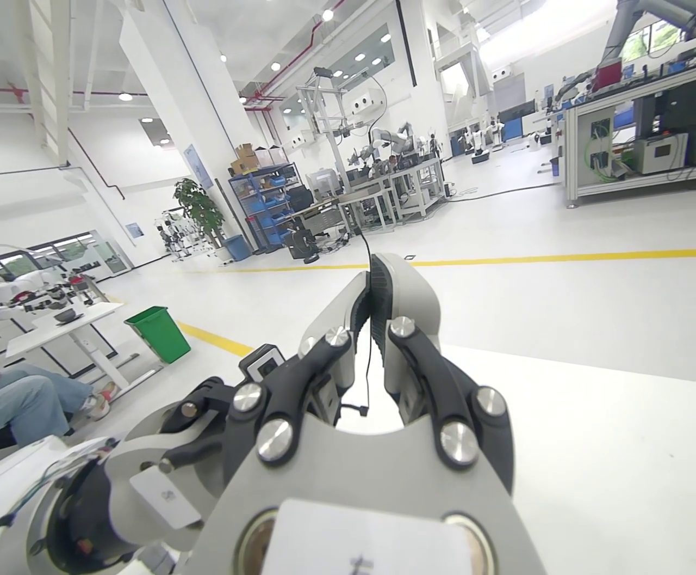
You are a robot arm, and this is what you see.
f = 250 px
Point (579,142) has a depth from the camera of 2250 millimetres.
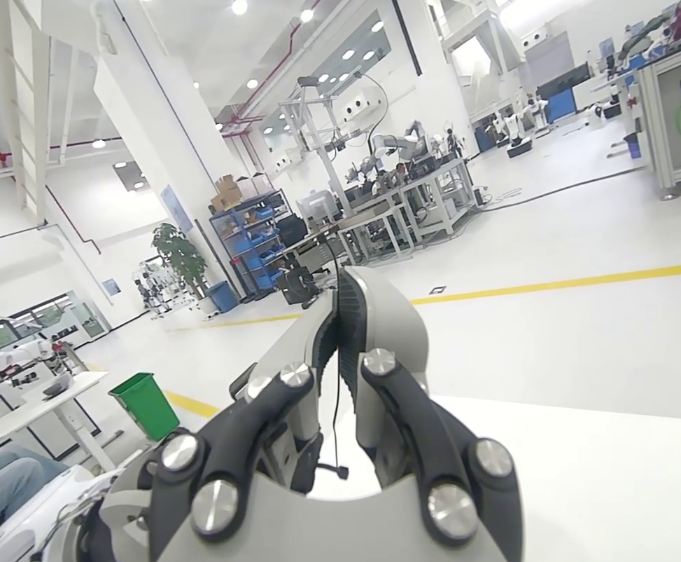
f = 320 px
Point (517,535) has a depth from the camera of 57 millimetres.
